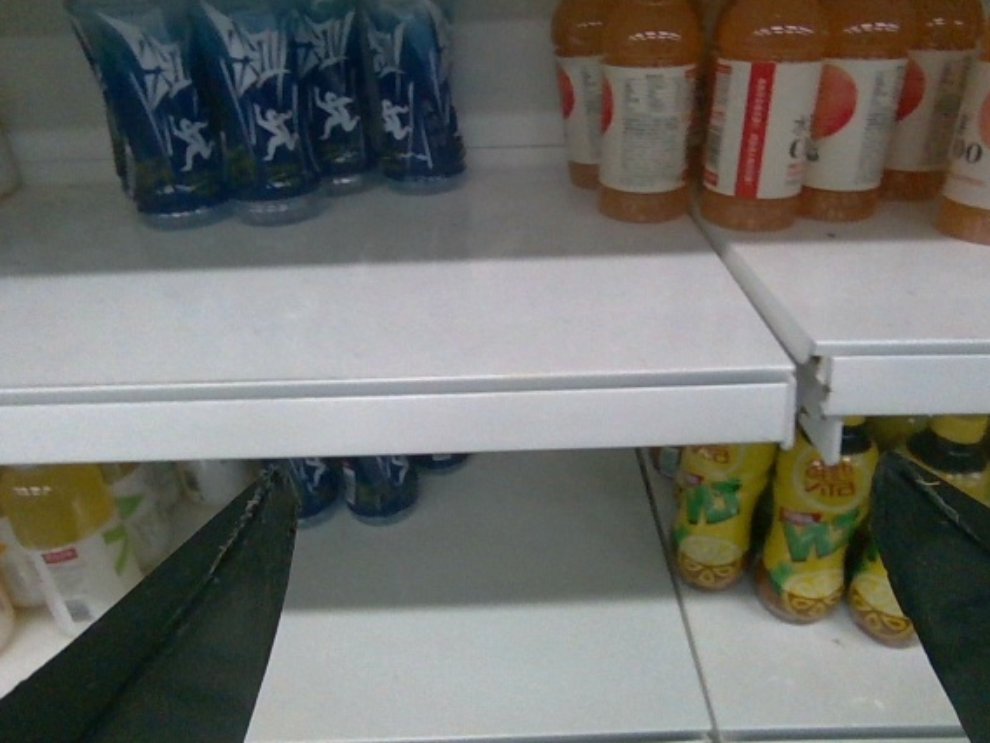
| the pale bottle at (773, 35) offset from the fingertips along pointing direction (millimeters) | 367 |
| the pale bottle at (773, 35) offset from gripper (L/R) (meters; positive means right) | 0.145 |
